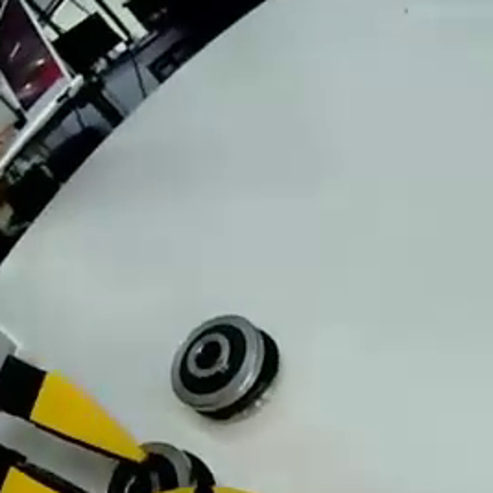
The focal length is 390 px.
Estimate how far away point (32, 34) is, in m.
0.55
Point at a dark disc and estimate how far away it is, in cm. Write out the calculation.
Location: (224, 362)
Endpoints: (194, 408), (254, 324)
Apparent size = sqrt((254 - 194)^2 + (408 - 324)^2) = 103 px
True size ≈ 4.0 cm
Distance from the camera = focal length * true size / apparent size = 390 * 4.0 / 103 = 15.1 cm
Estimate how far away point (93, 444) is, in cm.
13.7
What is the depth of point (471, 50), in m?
0.21
